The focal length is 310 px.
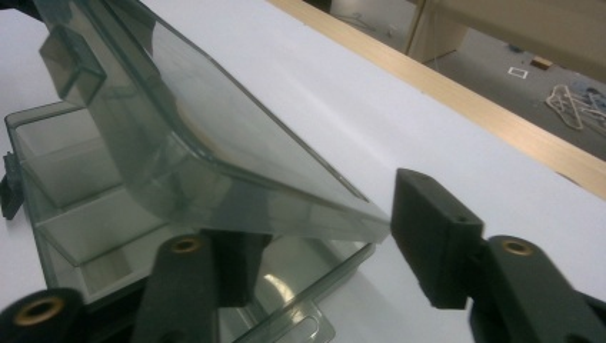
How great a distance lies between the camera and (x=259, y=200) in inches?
2.53

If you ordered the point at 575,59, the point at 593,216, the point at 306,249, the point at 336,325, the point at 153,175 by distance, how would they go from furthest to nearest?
1. the point at 575,59
2. the point at 593,216
3. the point at 306,249
4. the point at 336,325
5. the point at 153,175

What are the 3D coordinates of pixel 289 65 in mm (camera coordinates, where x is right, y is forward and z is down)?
(-14, 344, -118)

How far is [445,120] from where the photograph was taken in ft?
0.978

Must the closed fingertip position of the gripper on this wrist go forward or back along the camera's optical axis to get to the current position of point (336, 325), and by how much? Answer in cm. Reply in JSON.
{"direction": "forward", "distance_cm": 5.2}

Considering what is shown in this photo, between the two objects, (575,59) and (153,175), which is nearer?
(153,175)

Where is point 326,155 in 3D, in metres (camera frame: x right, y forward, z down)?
(0.019, 0.251, -0.013)

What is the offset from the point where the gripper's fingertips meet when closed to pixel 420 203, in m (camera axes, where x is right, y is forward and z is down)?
(0.023, -0.028, 0.002)

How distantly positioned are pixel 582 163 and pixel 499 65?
196.4 centimetres

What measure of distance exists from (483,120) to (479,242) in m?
0.322

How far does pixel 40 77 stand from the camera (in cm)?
28.5

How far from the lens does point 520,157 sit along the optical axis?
0.888ft

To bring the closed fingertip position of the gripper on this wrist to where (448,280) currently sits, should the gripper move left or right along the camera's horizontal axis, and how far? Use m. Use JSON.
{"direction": "right", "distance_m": 0.027}

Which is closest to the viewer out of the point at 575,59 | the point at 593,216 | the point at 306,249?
the point at 306,249

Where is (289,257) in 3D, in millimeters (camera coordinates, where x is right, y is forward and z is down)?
(-8, 185, 52)

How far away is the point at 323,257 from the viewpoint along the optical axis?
187 millimetres

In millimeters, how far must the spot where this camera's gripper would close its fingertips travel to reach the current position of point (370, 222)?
25

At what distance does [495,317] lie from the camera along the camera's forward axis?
0.064 metres

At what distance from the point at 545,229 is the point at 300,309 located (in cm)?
19.6

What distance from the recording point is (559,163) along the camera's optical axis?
0.994ft

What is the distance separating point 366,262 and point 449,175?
111 mm

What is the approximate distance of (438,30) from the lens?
1671mm

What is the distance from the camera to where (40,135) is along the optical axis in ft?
0.663

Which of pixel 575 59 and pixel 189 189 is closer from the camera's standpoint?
pixel 189 189

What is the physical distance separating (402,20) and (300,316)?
2.440 meters

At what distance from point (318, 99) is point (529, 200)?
0.644ft

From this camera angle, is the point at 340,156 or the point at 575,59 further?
the point at 575,59
